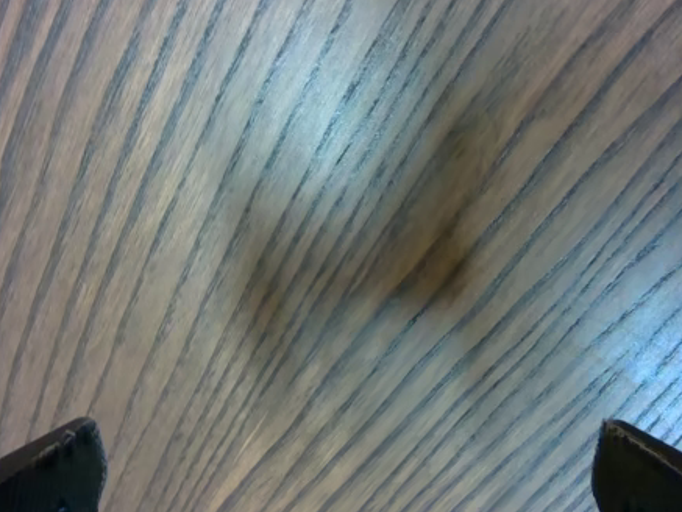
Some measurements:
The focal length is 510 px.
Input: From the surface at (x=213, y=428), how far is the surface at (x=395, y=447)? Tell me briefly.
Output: Roughly 6.1 cm.
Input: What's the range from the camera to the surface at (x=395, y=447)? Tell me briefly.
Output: I'd estimate 15.8 cm.
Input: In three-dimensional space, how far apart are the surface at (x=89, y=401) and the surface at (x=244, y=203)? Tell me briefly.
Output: Estimated: 9.2 cm.
